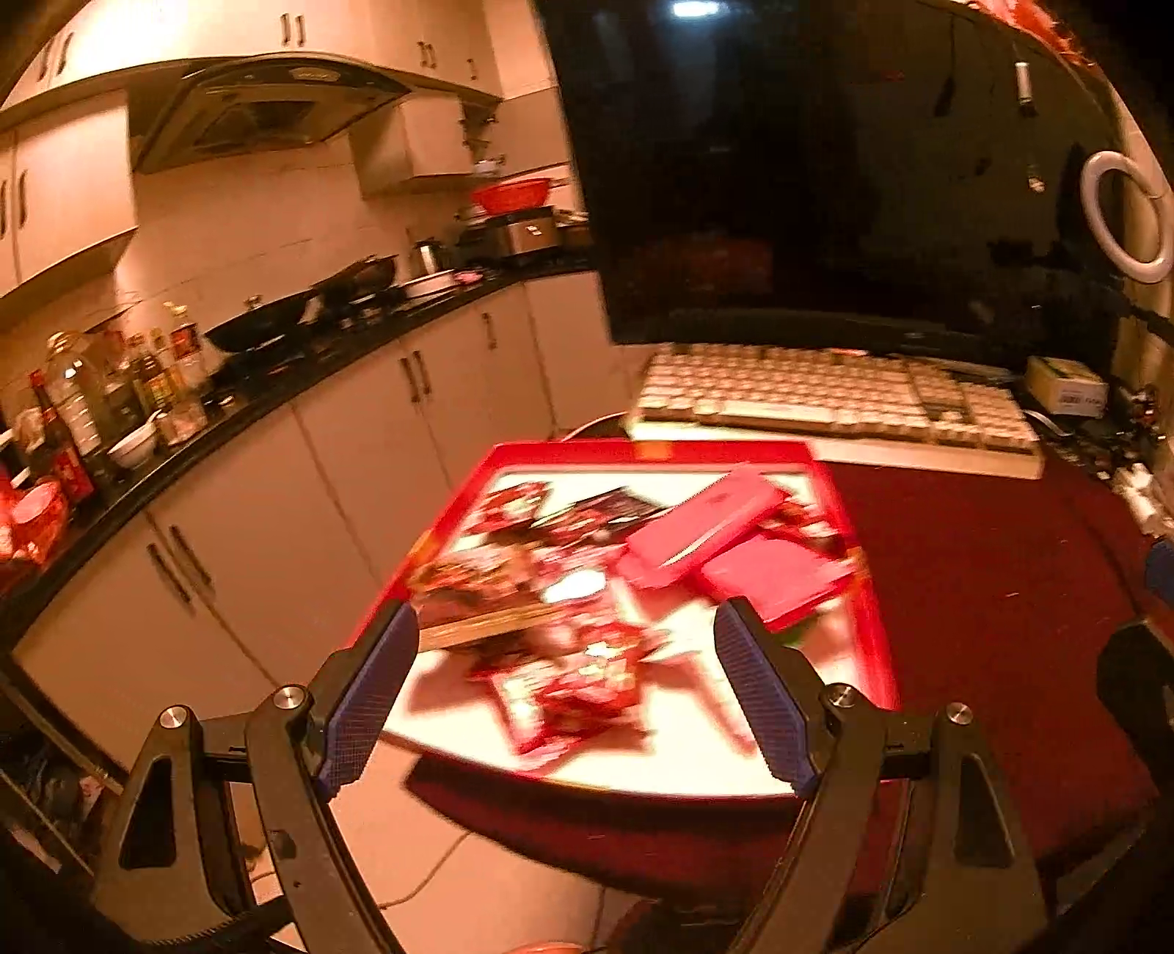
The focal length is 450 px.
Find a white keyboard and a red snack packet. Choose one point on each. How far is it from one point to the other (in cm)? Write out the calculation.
White keyboard: at (862, 409), depth ≈ 34.4 cm
Red snack packet: at (507, 508), depth ≈ 30.1 cm
Difference across the image ≈ 31.9 cm
Depth difference = 34.4 - 30.1 = 4.3 cm
Total distance = √(difference across the image² + depth difference²) = √(31.9² + 4.3²) = 32.2 cm
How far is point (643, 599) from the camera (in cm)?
24.0
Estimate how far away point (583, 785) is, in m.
0.14
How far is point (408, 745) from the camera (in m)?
0.17
